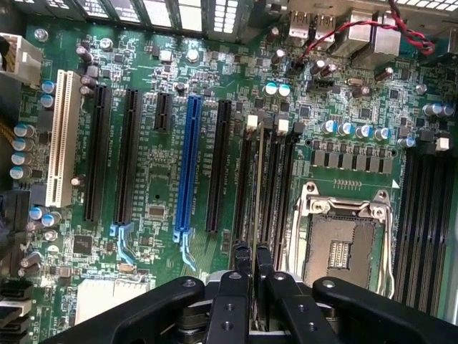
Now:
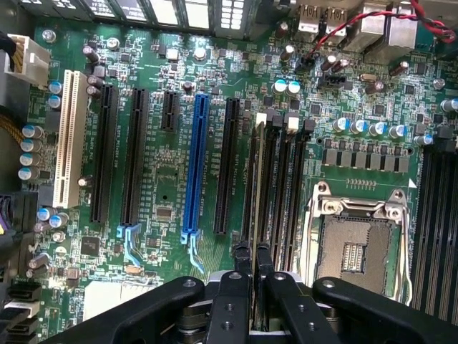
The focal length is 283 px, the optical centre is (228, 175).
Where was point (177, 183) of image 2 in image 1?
[170, 183]
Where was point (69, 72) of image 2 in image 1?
[63, 72]
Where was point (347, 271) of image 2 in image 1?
[333, 267]
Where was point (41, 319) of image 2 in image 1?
[32, 317]
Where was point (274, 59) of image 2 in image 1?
[265, 62]
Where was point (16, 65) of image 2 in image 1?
[8, 64]
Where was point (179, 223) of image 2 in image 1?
[171, 222]
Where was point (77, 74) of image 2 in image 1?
[70, 74]
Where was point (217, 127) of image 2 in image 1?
[209, 128]
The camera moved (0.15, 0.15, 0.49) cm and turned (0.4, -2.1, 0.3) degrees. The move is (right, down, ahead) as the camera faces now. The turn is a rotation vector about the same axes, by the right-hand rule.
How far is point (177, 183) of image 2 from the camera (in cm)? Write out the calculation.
Match in image 1: (170, 183)
Lens distortion: small
Without the rotation = (170, 183) rotated by (-0.4, 2.1, -0.3) degrees = (181, 185)
Parallax in x = 181 - 177 = 4 px, too small to triangulate
Depth ≈ 19.3 cm
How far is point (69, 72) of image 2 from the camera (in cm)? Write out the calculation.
Match in image 1: (63, 72)
Lens distortion: small
Without the rotation = (63, 72) rotated by (-0.4, 2.1, -0.3) degrees = (76, 77)
Parallax in x = 76 - 69 = 7 px, too small to triangulate
Depth ≈ 17.2 cm
